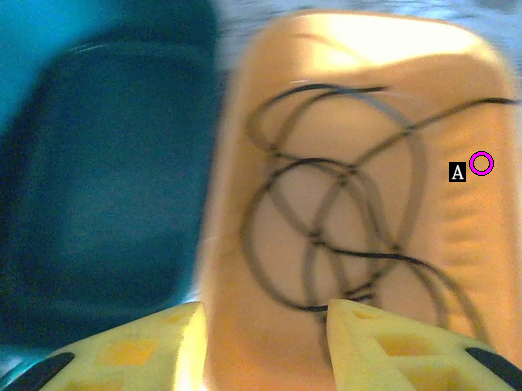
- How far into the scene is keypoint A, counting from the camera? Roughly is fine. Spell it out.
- twenty centimetres
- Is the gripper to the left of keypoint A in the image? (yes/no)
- yes
